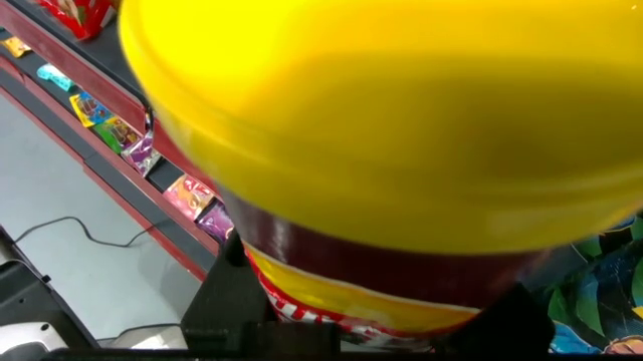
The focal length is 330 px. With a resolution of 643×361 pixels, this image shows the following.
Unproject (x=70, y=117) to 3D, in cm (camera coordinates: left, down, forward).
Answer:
(68.7, -17.8, 90.4)

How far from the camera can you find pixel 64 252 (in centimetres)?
120.7

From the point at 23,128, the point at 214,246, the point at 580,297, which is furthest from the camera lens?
the point at 23,128

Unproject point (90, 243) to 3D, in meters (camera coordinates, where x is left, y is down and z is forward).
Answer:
(0.853, 0.224, 1.222)

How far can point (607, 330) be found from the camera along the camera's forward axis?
19.2 cm

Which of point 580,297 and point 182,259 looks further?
point 182,259

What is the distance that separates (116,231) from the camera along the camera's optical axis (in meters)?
1.235

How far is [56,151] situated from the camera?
1.365 metres

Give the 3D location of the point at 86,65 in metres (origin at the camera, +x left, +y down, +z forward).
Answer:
(0.293, -0.147, 0.412)

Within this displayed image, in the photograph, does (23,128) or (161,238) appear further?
(23,128)

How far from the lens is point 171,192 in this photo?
30.94 inches

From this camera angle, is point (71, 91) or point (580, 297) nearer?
point (580, 297)

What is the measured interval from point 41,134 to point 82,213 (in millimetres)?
442

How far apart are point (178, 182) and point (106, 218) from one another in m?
0.674

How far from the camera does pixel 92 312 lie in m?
1.118

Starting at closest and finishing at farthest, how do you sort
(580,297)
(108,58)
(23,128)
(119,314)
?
(580,297) < (108,58) < (119,314) < (23,128)

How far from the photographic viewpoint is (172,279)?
1162 millimetres

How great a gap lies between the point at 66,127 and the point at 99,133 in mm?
688

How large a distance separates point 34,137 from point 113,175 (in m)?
0.472

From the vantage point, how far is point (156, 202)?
817mm

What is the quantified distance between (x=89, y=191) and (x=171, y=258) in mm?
453

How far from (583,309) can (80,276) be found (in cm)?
142.2

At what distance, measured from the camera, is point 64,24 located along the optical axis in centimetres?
44.4
